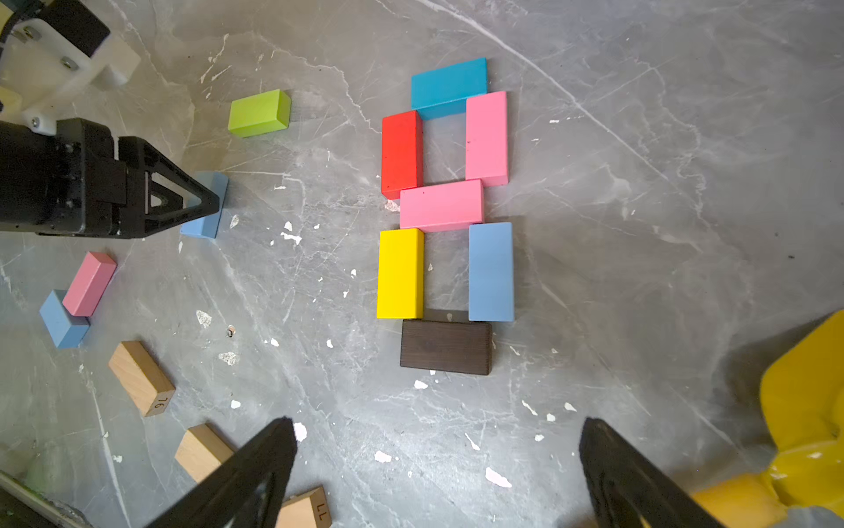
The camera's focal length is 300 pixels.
- Assuming the lens faces north, is the pink side block at x=98, y=266 west or east of the light blue block at x=490, y=237? Answer in JSON.
- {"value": "west"}
- If a background remover erased everything farther away than the nearer of the light blue block at x=490, y=237 and the pink side block at x=98, y=266, would the light blue block at x=490, y=237 survive? Answer in JSON.
- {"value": "yes"}
- In an unmirrored copy of the camera image, which side of the pink side block at x=98, y=266 would the red block at x=400, y=127 appear on: right or left? Answer in JSON.
- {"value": "right"}
- If an editor dragged the two together until they overlapped, respecting occlusion by depth, which of the pink side block at x=98, y=266 or the light blue block at x=490, y=237 would get covered? Answer in JSON.
- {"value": "the pink side block"}
